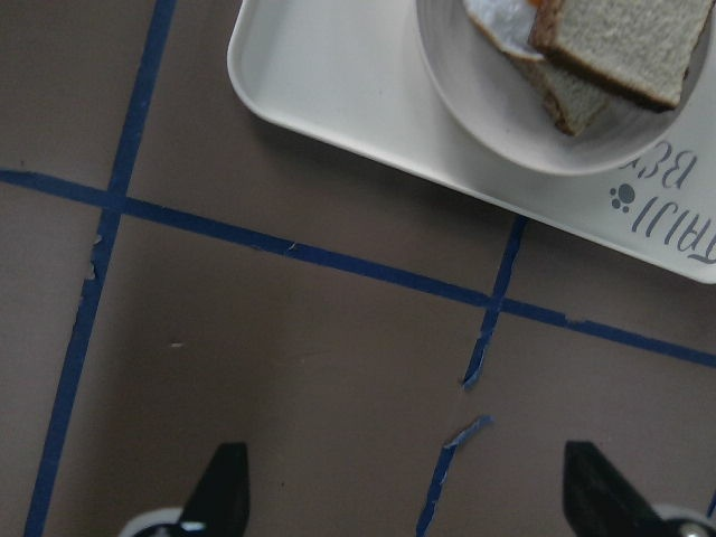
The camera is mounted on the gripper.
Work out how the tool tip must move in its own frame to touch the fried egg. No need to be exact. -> Right by 74 millimeters, up by 190 millimeters, forward by 178 millimeters.
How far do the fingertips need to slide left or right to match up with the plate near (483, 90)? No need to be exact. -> Right by 65 millimeters.
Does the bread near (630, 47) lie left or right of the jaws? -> Right.
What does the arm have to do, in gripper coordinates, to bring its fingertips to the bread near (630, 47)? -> Right by 123 millimeters, up by 158 millimeters, forward by 122 millimeters.
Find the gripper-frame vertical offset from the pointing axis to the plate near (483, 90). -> Up by 152 millimeters.
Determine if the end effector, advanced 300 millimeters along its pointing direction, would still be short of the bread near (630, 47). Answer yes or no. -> No.
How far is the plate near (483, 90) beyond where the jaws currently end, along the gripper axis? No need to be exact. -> 190 millimeters.
